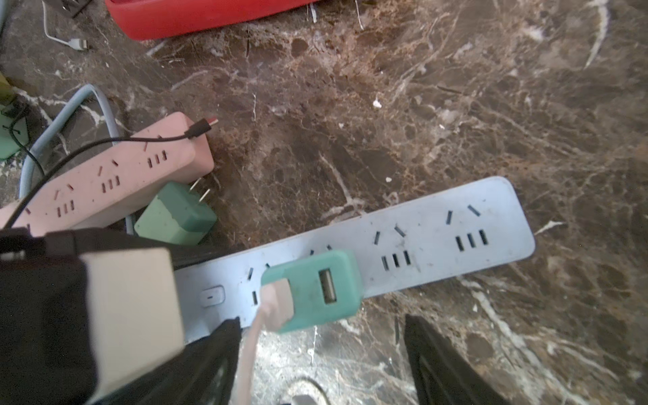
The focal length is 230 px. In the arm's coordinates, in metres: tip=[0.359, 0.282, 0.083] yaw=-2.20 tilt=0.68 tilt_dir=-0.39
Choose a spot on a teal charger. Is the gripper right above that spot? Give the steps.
Teal charger: at (325, 280)
Going straight down, the gripper lands at: (328, 322)
Gap right in the image ~ -0.002 m
Gap up in the image ~ 0.017 m
Image right, in the arm's axes = (cos(yaw), sin(yaw)) = (cos(-2.20), sin(-2.20)) = (-0.589, -0.808)
Image up, in the arm's axes = (-sin(yaw), cos(yaw)) = (0.808, -0.589)
Move = gap right * image right + gap up * image up = -0.002 * (-0.589, -0.808) + 0.017 * (0.808, -0.589) = (0.015, -0.008) m
Goal = tip + move = (0.359, 0.282) + (0.015, -0.008) = (0.374, 0.274) m
Length of the move = sqrt(0.015**2 + (-0.008)**2) = 0.017 m
Lined up (within 0.02 m)? 0.017 < 0.02, so yes
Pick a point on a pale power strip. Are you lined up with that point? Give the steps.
Pale power strip: at (102, 190)
Going straight down, the gripper lands at: (328, 322)
Gap right in the image ~ -0.183 m
Gap up in the image ~ 0.071 m
Image right, in the arm's axes = (cos(yaw), sin(yaw)) = (cos(-2.20), sin(-2.20)) = (-0.589, -0.808)
Image up, in the arm's axes = (-sin(yaw), cos(yaw)) = (0.808, -0.589)
Move = gap right * image right + gap up * image up = -0.183 * (-0.589, -0.808) + 0.071 * (0.808, -0.589) = (0.165, 0.106) m
Goal = tip + move = (0.359, 0.282) + (0.165, 0.106) = (0.524, 0.388) m
Length of the move = sqrt(0.165**2 + 0.106**2) = 0.196 m
Lined up (within 0.02 m)? 0.196 >= 0.02, so no
